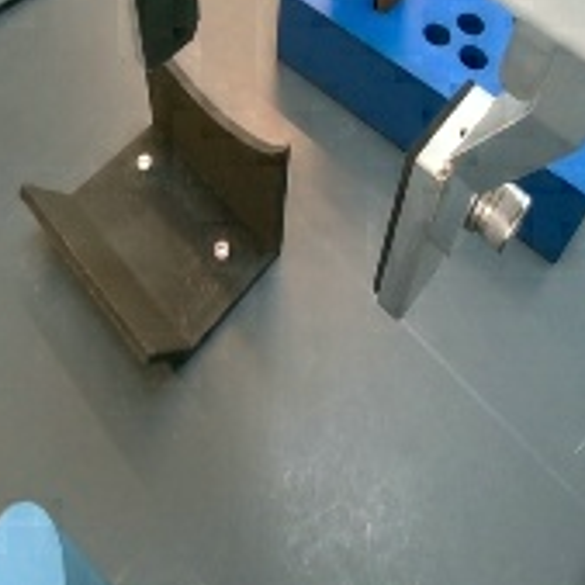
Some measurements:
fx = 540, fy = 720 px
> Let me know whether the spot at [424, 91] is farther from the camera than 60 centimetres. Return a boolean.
False
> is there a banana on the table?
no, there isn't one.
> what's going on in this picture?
a gripper is over a grey surface with a dark bracket-like piece screwed down, a blue block with holes, and part of a light blue object in a corner.
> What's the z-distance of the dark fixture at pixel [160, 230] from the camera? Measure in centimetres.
33.8
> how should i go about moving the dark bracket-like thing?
it looks screwed down, so undo the two screws before trying to lift it.
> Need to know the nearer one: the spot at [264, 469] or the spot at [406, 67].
spot at [264, 469]
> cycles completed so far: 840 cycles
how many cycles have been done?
840 cycles have been completed so far.
